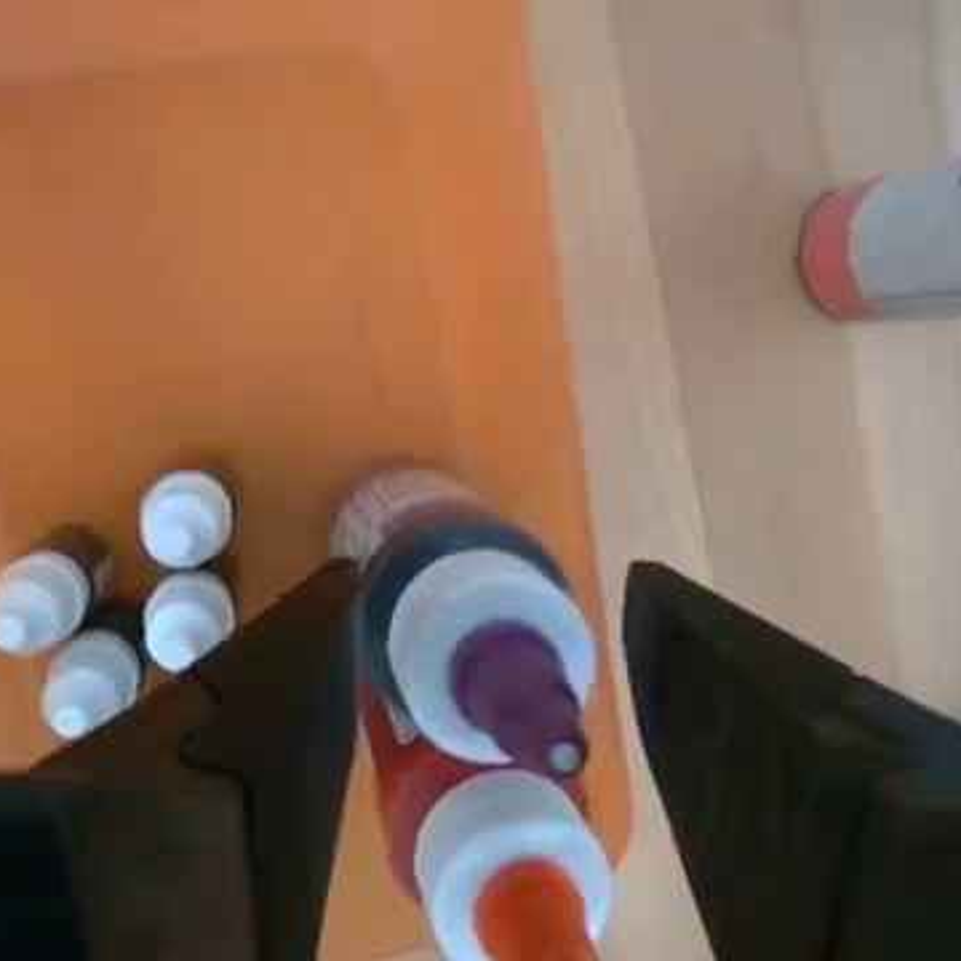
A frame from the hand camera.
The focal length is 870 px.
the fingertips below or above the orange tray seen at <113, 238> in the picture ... below
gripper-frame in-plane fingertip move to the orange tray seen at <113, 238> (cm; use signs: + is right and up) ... (-7.7, 3.9)
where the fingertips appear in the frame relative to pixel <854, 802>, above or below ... above
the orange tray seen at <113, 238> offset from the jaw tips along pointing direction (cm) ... 10.1
